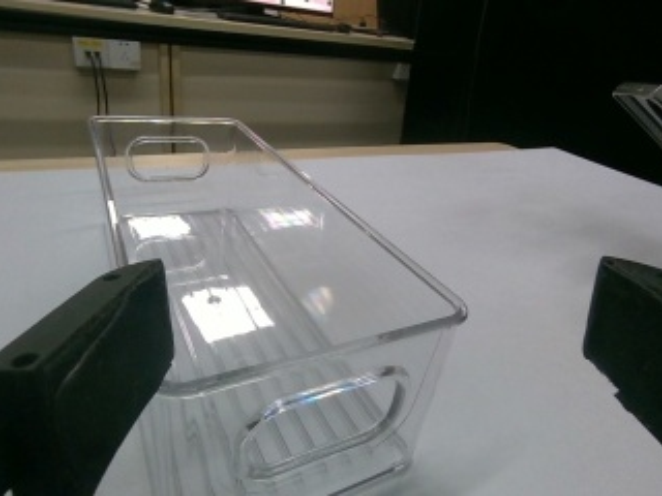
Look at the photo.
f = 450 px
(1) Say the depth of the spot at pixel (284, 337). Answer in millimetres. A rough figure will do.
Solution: 237 mm
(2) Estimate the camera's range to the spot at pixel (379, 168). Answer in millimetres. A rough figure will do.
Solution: 516 mm
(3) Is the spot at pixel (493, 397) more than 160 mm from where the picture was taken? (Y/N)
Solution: Y
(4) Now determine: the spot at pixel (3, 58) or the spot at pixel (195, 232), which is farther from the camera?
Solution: The spot at pixel (3, 58)
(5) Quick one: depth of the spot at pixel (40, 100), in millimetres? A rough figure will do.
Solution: 1244 mm
